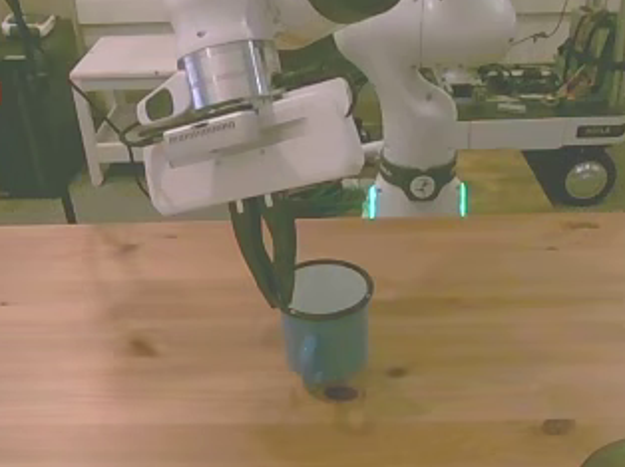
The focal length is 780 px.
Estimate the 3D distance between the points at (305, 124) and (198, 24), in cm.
12.0
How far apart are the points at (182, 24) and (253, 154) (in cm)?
12.2
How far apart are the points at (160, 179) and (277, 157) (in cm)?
12.0
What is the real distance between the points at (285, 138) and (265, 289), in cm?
13.5
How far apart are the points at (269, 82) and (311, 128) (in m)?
0.055
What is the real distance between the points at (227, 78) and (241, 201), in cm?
10.8
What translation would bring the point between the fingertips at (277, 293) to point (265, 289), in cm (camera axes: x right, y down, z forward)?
-1.0, -0.4, -0.8
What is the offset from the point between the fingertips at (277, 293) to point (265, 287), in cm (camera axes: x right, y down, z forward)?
-1.0, -0.5, -0.8
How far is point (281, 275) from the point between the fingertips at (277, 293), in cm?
2.4
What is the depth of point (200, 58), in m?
0.642
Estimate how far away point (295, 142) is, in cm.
65.0
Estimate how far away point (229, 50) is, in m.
0.637
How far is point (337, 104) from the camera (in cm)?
63.6
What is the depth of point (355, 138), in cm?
65.0
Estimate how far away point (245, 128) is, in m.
0.668
